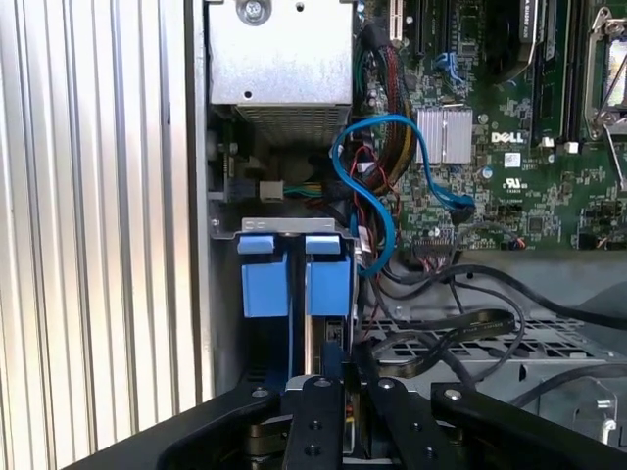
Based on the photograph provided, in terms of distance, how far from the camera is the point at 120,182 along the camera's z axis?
33.4 cm

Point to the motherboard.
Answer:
[509,117]

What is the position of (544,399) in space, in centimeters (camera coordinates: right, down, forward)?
(14.8, 10.2, 24.6)

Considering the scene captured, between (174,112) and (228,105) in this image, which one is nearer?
(228,105)

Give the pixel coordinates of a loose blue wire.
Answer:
(376, 204)

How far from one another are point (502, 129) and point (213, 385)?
0.948 feet

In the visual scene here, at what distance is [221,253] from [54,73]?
0.845 ft

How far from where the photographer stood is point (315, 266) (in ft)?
0.609

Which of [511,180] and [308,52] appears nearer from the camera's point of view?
[308,52]

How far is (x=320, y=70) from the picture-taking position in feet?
0.554

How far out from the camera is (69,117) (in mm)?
328

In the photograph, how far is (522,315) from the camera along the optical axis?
32.7 cm

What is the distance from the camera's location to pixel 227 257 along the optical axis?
0.213 metres

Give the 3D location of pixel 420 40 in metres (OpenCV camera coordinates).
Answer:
(0.084, -0.156, 0.300)

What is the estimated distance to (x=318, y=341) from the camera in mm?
196

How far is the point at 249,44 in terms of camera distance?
6.59 inches

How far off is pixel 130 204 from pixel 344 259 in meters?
0.232

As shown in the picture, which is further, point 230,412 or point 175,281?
point 175,281

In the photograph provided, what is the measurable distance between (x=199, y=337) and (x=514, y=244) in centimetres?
26.1
